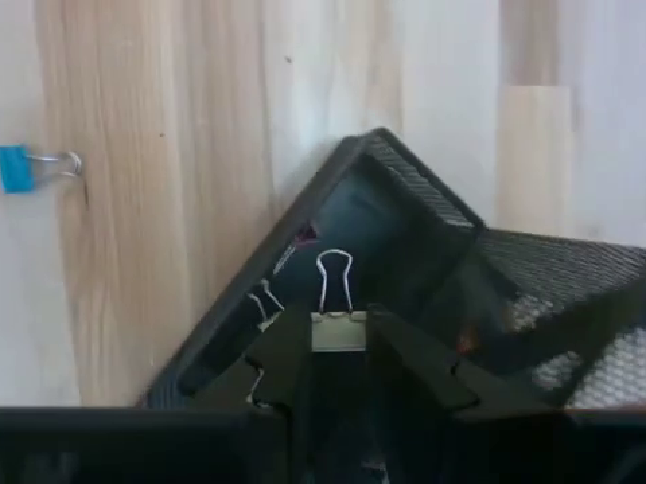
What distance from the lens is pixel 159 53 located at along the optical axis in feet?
0.49

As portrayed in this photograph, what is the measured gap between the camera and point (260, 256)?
167 millimetres

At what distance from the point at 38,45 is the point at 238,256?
99 mm

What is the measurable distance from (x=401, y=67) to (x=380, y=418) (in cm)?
13.7

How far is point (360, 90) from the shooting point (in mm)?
172

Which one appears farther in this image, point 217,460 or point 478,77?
point 478,77

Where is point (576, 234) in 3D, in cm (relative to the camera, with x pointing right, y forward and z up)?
(11.7, 20.8, 0.3)

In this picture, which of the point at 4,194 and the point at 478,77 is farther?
the point at 478,77

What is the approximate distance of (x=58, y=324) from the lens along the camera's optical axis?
152mm

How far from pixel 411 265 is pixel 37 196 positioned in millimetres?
141

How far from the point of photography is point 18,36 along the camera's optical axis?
13.8 centimetres

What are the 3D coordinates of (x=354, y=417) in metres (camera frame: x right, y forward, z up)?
(0.011, 0.152, -0.061)

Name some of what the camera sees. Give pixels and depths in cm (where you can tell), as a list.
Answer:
- binder clip [337, 327]: 10.4 cm
- black mesh organizer [404, 230]

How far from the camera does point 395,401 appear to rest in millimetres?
82

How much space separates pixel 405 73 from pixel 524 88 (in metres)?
0.06

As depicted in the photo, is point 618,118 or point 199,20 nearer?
point 199,20

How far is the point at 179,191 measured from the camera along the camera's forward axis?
0.16 meters

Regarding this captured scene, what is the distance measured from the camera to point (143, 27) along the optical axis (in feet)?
0.48
